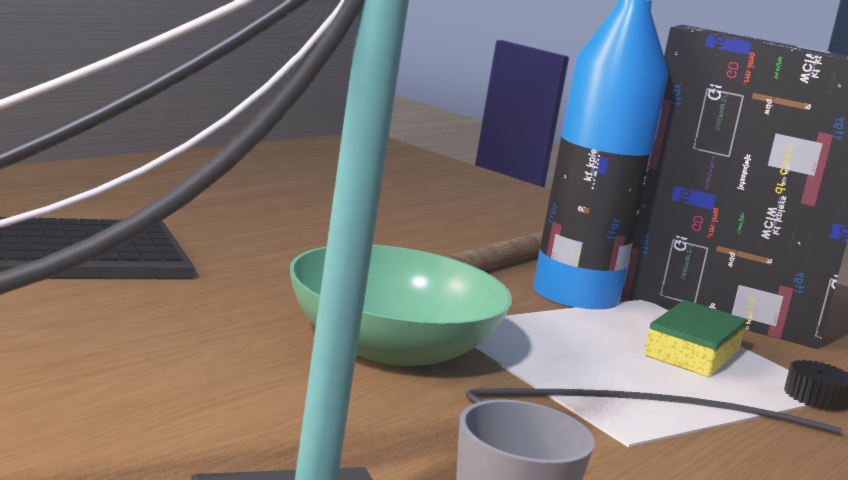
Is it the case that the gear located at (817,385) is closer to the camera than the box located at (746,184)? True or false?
True

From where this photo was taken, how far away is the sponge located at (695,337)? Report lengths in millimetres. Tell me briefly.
Around 1020 millimetres.

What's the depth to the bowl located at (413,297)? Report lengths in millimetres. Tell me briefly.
Depth: 1044 millimetres.

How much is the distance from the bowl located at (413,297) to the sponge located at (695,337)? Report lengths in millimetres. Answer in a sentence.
They're about 246 millimetres apart.

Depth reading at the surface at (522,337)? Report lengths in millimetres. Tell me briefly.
Estimated at 1045 millimetres.

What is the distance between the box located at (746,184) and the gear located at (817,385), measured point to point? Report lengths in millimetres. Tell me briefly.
Close to 231 millimetres.

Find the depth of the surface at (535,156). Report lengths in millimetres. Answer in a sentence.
I'd say 3951 millimetres.

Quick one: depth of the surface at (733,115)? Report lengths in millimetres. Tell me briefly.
About 1128 millimetres from the camera.

